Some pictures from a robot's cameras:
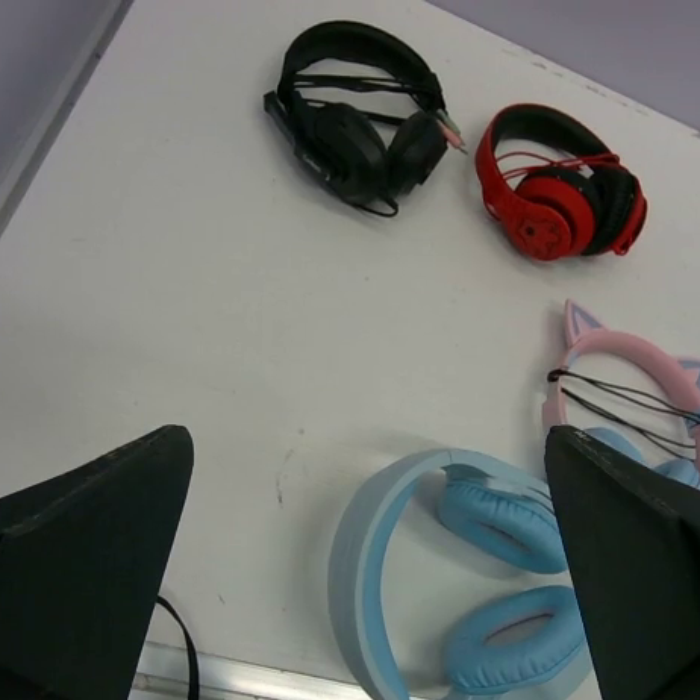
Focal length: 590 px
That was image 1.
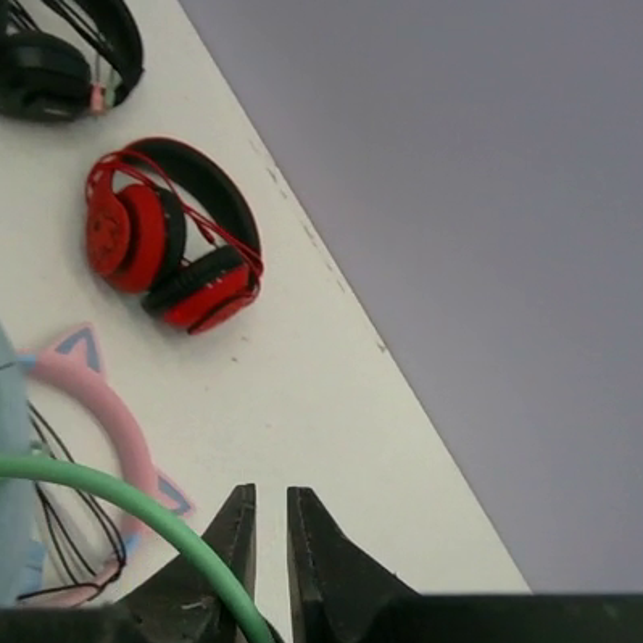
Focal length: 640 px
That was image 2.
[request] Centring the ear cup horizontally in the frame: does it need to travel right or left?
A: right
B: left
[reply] A
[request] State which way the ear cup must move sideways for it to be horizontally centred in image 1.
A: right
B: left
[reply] B
